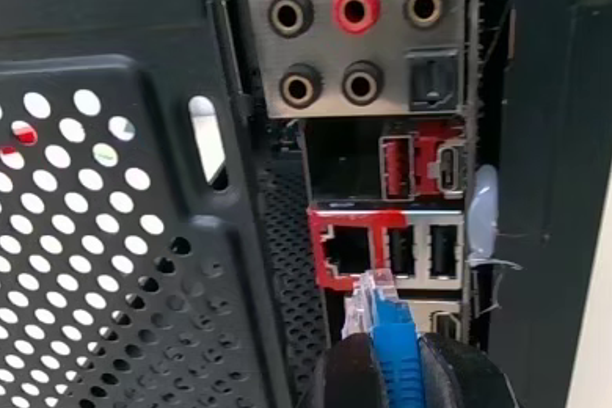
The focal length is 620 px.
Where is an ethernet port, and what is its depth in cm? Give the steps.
Position in the image: (347, 244)
Edges: (346, 227), (348, 274)
Span in the image = √((348 - 346)² + (274 - 227)²) = 47 px
Actual span ≈ 1.0 cm
Depth = focal length · actual span / span in the image = 620 · 1.0 / 47 = 13.2 cm
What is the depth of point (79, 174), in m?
0.125
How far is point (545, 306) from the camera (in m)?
0.136
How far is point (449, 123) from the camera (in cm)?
11.9
